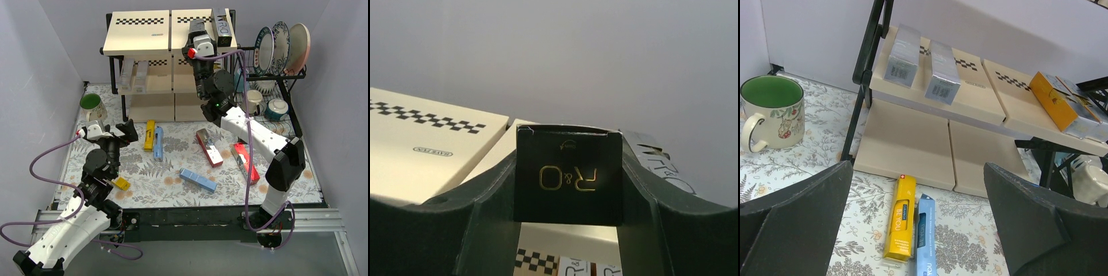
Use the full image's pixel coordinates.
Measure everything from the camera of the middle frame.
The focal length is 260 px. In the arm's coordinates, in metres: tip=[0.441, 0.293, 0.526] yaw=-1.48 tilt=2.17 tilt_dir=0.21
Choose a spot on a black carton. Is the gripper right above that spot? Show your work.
Black carton: at (567, 184)
Where the gripper would land: (548, 263)
Gap right in the picture ≈ -0.001 m
Gap up in the picture ≈ -0.039 m, ignoring height (the point only appears above the landing spot because of the viewpoint)
Picture right, in the arm's axes = (cos(yaw), sin(yaw)) = (cos(-1.48), sin(-1.48)) = (0.091, -0.996)
Picture up, in the arm's axes = (-sin(yaw), cos(yaw)) = (0.996, 0.091)
Move = gap right × picture right + gap up × picture up = -0.001 × (0.091, -0.996) + (-0.039) × (0.996, 0.091) = (-0.039, -0.003) m
New position = tip + move = (0.441, 0.293) + (-0.039, -0.003) = (0.402, 0.290) m
Distance to move = √((-0.039)² + (-0.003)²) = 0.039 m
Lined up (within 0.02 m)? 0.039 ≥ 0.02, so no
